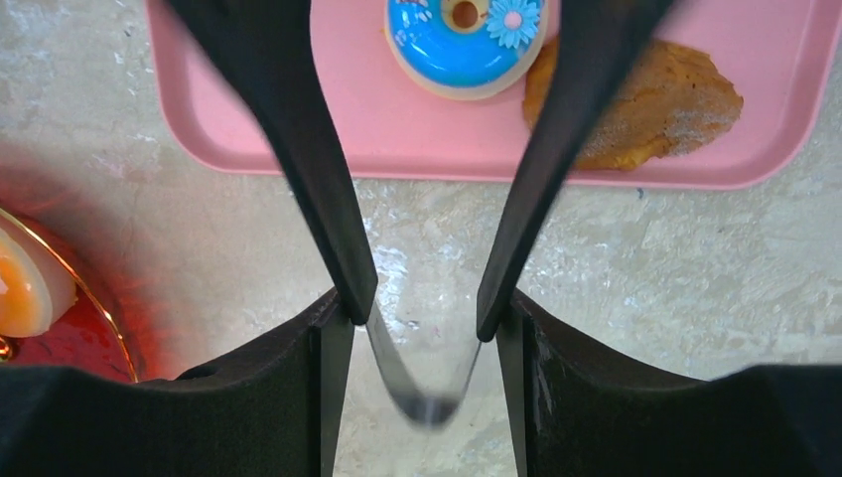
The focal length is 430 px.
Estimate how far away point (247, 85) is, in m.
0.064
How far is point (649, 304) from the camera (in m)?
0.239
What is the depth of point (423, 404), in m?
0.267
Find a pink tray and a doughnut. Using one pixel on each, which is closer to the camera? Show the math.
Pink tray: pixel (416, 136), depth ~ 21.7 cm
Doughnut: pixel (466, 44), depth ~ 17.5 cm
Comparison: 17.5 < 21.7
Answer: doughnut
